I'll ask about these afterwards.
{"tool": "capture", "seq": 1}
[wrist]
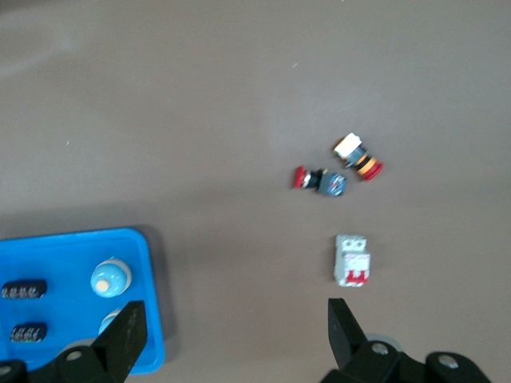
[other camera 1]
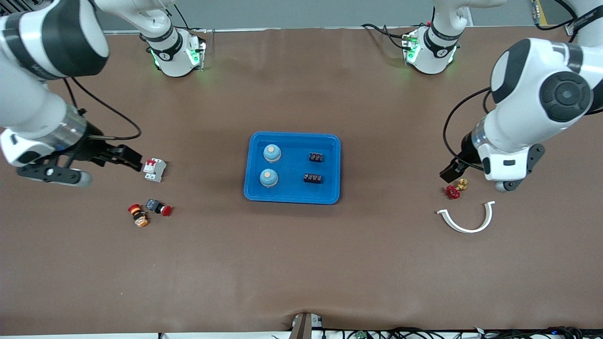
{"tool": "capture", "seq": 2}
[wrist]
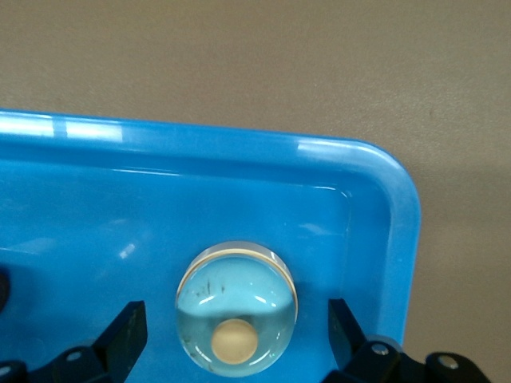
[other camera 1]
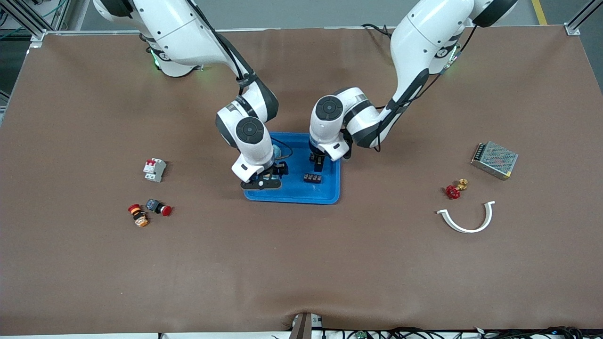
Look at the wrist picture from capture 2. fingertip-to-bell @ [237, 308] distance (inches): 1.0
